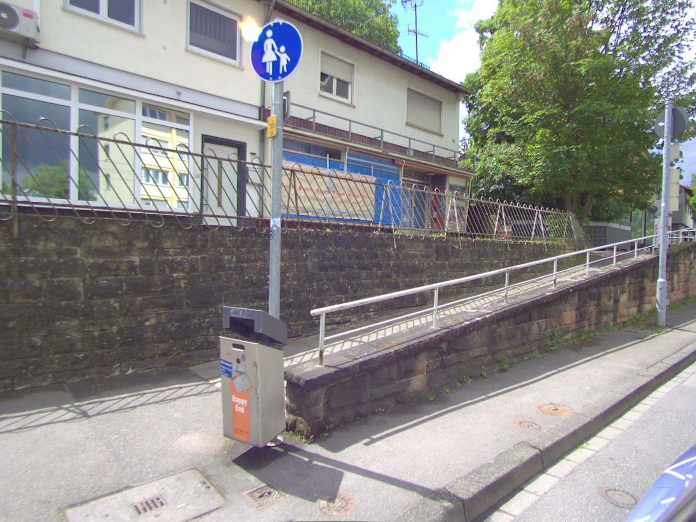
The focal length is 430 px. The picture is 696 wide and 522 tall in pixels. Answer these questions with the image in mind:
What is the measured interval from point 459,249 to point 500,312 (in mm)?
3992

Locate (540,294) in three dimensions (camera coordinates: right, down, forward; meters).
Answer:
(2.58, 0.43, 5.92)

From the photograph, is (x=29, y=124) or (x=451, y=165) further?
(x=451, y=165)

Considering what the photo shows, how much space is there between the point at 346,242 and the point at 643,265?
272 inches

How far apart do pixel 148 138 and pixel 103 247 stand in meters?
1.32

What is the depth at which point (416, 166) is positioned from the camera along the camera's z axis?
55.8 ft

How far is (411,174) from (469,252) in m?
8.91

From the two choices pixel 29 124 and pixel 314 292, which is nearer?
pixel 29 124

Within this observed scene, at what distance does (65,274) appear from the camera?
4241 millimetres

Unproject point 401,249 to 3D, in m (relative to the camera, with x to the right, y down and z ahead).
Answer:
(0.96, -0.19, 7.76)

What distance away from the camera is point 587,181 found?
1283 centimetres

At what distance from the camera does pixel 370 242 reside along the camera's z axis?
7.23m

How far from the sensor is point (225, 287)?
522 centimetres

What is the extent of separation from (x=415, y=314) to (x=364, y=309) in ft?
2.75

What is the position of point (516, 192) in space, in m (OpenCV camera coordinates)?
(8.12, -3.19, 21.12)

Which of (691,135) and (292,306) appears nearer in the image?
(292,306)

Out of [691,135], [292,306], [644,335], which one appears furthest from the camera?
[691,135]

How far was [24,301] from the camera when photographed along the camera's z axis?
3976 mm

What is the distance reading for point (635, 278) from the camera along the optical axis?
9.13 meters

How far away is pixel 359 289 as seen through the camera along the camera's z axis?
6967 mm

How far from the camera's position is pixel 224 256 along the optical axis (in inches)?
208

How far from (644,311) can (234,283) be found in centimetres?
903

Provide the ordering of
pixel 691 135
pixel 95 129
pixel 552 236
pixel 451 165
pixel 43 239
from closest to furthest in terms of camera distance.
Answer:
pixel 43 239
pixel 95 129
pixel 552 236
pixel 691 135
pixel 451 165
